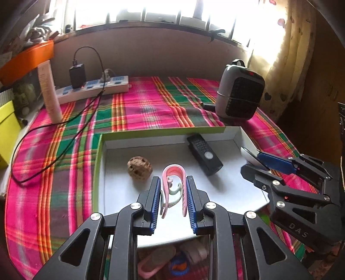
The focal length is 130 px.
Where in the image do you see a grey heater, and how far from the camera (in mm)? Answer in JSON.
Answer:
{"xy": [239, 94], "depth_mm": 247}

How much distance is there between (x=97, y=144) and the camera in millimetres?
197

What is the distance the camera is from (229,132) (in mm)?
234

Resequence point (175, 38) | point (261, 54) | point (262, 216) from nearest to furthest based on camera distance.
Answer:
point (262, 216)
point (175, 38)
point (261, 54)

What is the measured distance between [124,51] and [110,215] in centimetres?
53.5

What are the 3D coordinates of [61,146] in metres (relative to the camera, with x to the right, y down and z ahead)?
(-0.204, 0.000, 0.180)

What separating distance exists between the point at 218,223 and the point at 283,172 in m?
0.128

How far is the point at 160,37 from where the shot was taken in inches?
15.26

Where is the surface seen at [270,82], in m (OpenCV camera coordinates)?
(0.558, -0.362, 0.540)

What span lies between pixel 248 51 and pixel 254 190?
0.719m

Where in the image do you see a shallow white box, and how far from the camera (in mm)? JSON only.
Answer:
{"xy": [163, 130], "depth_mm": 193}

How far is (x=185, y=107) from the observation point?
0.990 ft

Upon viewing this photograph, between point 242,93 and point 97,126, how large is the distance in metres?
0.308

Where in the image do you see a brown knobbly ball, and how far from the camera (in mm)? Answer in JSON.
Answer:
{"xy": [139, 170], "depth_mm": 154}

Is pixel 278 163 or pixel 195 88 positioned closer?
pixel 278 163

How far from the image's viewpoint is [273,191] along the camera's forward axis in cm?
8.9

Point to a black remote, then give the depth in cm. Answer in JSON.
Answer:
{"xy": [205, 154], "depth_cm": 18.6}

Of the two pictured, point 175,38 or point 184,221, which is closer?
point 184,221

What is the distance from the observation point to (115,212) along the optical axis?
0.441ft

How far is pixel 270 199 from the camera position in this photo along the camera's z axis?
0.284 feet

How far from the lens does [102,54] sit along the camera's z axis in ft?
1.192

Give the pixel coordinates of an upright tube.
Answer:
(49,92)

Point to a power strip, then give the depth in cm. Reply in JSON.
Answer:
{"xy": [92, 88], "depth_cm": 28.8}
